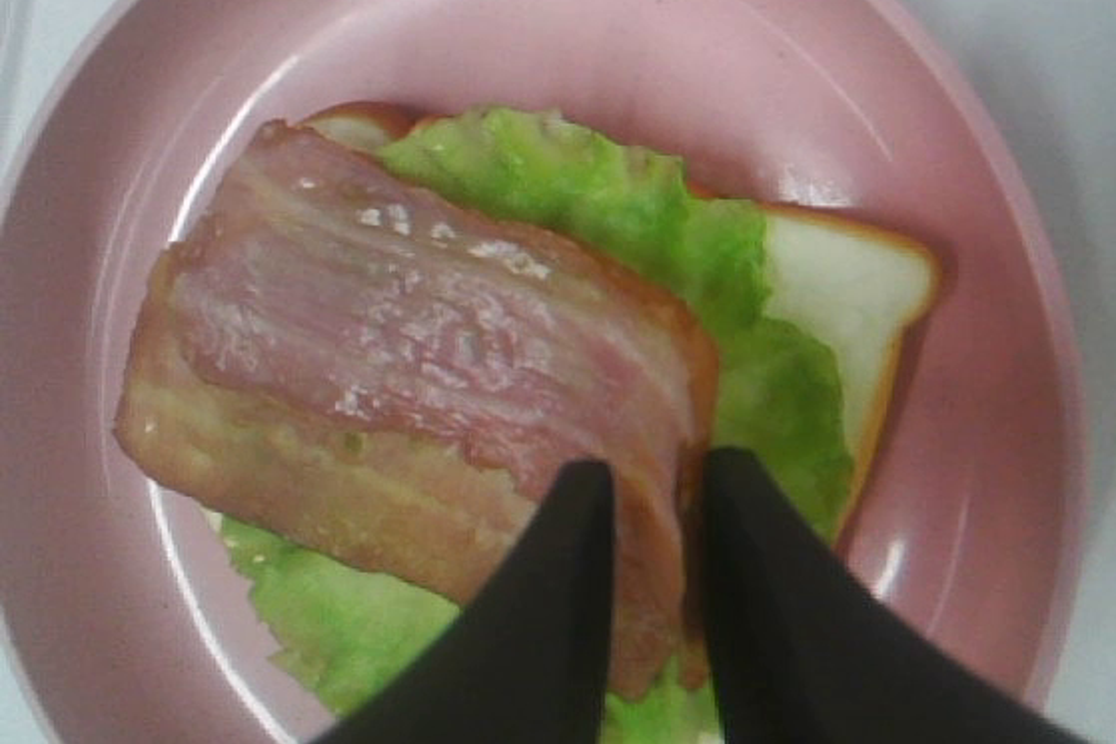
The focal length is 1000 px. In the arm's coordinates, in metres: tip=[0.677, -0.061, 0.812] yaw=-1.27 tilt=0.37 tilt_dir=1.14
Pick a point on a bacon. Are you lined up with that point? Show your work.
Bacon: pixel (374, 364)
Where the gripper would land: (711, 426)
Offset right in the image: about -0.058 m
Offset up in the image: about 0.008 m
Image right, in the arm's axes = (cos(yaw), sin(yaw)) = (cos(-1.27), sin(-1.27)) = (0.296, -0.955)
Image up, in the arm's axes = (-sin(yaw), cos(yaw)) = (0.955, 0.296)
Move = offset right * image right + offset up * image up = -0.058 * (0.296, -0.955) + 0.008 * (0.955, 0.296) = (-0.010, 0.058) m
Target = tip + move = (0.677, -0.061) + (-0.010, 0.058) = (0.667, -0.003) m
Length of the move = sqrt((-0.010)^2 + 0.058^2) = 0.059 m
Lined up (within 0.02 m)? 0.059 >= 0.02, so no
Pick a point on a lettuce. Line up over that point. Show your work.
Lettuce: pixel (348, 625)
Where the gripper would land: (711, 426)
Offset right in the image: about -0.066 m
Offset up in the image: about -0.042 m
Image right, in the arm's axes = (cos(yaw), sin(yaw)) = (cos(-1.27), sin(-1.27)) = (0.296, -0.955)
Image up, in the arm's axes = (-sin(yaw), cos(yaw)) = (0.955, 0.296)
Move = offset right * image right + offset up * image up = -0.066 * (0.296, -0.955) + (-0.042) * (0.955, 0.296) = (-0.060, 0.051) m
Target = tip + move = (0.677, -0.061) + (-0.060, 0.051) = (0.617, -0.010) m
Length of the move = sqrt((-0.060)^2 + 0.051^2) = 0.079 m
Already lined up (within 0.02 m)? 0.079 >= 0.02, so no
